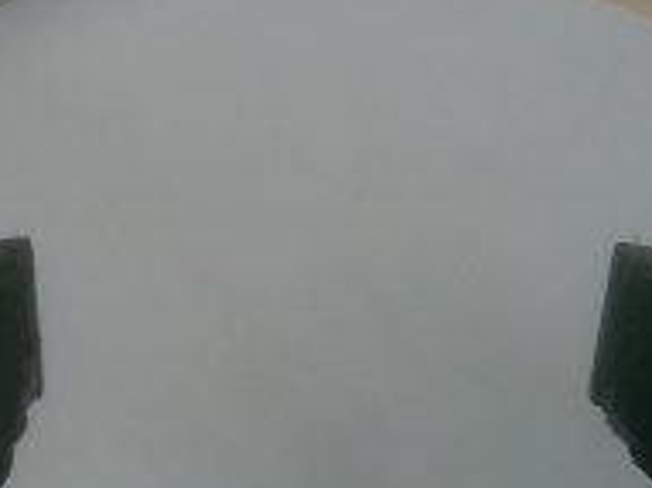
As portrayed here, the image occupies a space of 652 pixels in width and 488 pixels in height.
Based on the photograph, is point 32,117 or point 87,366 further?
point 32,117

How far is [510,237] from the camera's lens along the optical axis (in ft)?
0.889

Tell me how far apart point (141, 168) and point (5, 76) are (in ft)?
0.315

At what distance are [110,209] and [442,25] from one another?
18.5 centimetres

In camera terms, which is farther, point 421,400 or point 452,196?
point 452,196

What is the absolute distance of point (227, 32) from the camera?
0.354 meters

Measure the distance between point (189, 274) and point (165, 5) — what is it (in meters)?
0.178

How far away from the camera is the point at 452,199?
0.282 metres

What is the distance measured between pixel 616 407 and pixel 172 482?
0.142m

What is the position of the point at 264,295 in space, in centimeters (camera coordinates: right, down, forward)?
(-2.1, 1.7, 25.0)

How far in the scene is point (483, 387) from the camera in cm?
23.0

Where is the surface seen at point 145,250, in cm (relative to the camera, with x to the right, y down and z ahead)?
(-6.5, 0.2, 26.2)

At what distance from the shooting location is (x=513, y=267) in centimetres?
26.2

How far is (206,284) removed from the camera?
0.251 metres

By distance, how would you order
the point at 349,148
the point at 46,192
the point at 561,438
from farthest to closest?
the point at 349,148, the point at 46,192, the point at 561,438

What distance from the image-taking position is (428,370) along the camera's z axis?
0.233m

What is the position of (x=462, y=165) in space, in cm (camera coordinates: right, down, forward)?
(5.2, -3.1, 29.4)

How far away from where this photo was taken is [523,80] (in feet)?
1.089

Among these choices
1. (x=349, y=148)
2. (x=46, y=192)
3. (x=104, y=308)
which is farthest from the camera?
(x=349, y=148)

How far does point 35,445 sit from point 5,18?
0.240 metres

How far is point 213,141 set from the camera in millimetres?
300

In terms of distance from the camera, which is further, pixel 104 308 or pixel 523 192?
pixel 523 192

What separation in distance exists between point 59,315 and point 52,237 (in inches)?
1.44
